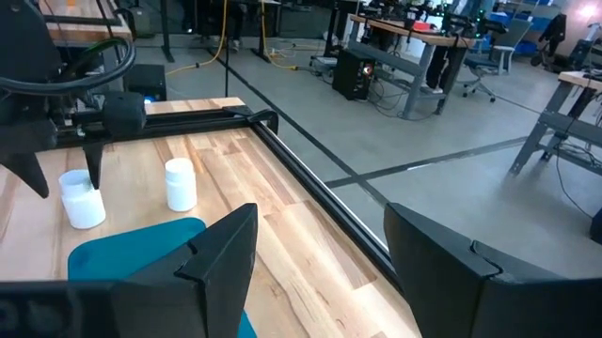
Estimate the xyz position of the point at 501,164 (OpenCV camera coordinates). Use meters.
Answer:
(1.835, -0.024, 2.743)

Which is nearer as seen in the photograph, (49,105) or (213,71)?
(49,105)

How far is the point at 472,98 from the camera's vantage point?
4.475m

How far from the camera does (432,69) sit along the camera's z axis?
3487mm

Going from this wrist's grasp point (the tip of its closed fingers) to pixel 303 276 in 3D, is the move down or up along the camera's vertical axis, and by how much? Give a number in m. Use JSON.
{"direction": "down", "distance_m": 0.117}

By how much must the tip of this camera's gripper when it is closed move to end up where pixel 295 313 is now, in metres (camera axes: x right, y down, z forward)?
(-0.014, 0.143, 0.227)

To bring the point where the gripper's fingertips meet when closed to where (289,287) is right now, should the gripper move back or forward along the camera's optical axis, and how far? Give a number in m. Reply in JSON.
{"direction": "forward", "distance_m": 0.252}

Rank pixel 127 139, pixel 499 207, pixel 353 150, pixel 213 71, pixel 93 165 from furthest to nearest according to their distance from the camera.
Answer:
1. pixel 213 71
2. pixel 353 150
3. pixel 499 207
4. pixel 127 139
5. pixel 93 165

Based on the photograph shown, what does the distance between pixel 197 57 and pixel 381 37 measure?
249.9 cm

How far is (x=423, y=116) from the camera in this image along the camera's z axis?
351.4cm

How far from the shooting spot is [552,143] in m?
2.840

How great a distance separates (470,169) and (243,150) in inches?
99.53

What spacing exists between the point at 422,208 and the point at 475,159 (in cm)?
114.0

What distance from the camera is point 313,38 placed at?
5.669m

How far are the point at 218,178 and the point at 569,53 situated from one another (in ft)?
20.922

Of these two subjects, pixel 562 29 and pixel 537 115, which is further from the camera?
pixel 562 29

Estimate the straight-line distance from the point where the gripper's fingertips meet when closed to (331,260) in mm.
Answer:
318

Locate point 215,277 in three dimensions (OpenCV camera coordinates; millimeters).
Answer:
(-17, 23, 64)

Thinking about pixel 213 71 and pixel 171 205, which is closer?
pixel 171 205

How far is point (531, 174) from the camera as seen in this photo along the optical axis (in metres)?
2.661

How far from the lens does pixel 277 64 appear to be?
15.201ft

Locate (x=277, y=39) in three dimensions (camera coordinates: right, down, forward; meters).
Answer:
(-0.398, -2.393, 5.713)

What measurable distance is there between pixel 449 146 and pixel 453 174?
52.7 cm

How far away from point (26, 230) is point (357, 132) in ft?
8.866

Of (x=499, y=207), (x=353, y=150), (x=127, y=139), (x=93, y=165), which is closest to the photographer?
(x=93, y=165)

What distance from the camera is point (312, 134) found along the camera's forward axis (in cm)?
274.9

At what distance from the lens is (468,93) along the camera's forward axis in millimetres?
4497
